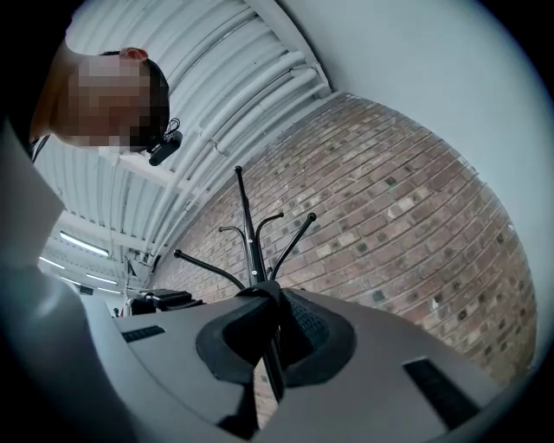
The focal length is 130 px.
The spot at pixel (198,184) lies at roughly 46.6 inches from the camera.
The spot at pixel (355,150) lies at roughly 22.4 inches from the camera.
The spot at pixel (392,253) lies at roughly 14.3 inches from the camera.
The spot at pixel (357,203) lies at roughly 19.4 inches from the camera.
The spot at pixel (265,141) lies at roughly 42.6 inches from the camera.
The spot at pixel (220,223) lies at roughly 41.4 inches from the camera.
